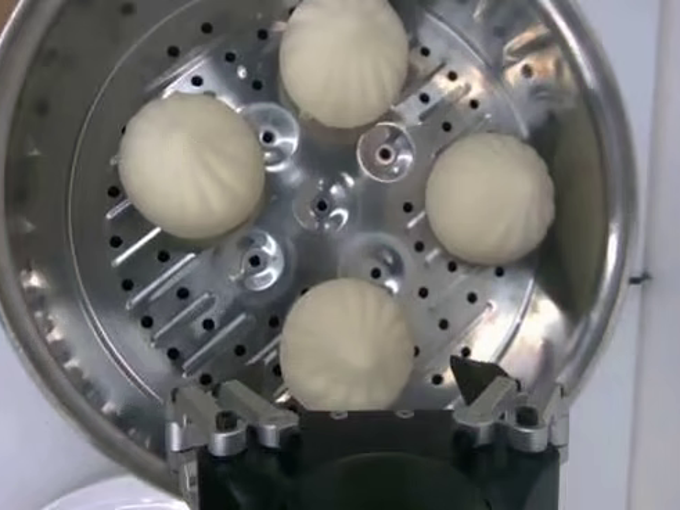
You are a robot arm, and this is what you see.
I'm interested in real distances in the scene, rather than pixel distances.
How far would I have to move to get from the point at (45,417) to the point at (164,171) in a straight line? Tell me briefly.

286 millimetres or so.

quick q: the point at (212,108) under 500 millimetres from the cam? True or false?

true

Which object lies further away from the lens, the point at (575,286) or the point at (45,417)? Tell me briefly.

The point at (45,417) is the more distant one.

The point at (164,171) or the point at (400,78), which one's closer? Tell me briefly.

It's the point at (164,171).

